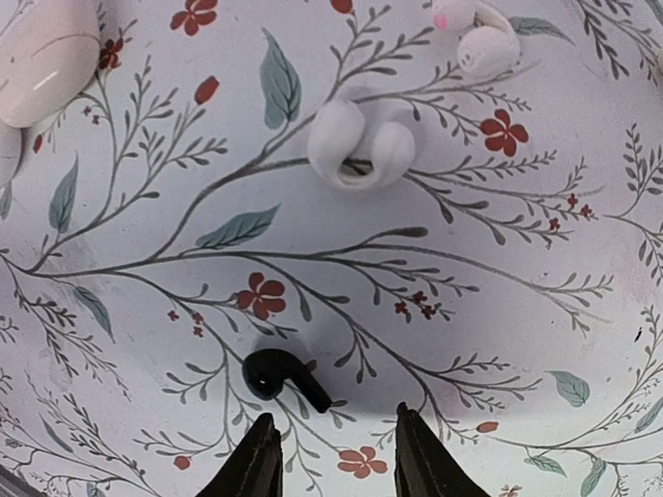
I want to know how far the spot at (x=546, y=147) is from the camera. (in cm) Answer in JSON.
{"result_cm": 9.1}
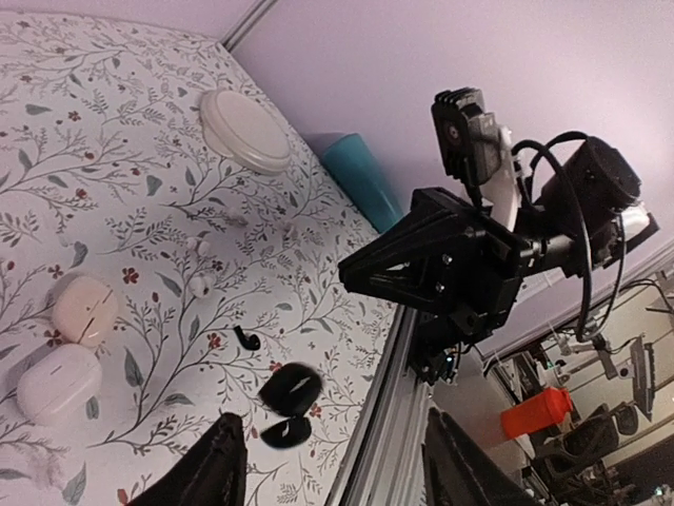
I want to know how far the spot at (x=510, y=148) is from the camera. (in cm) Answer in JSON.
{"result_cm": 18.3}
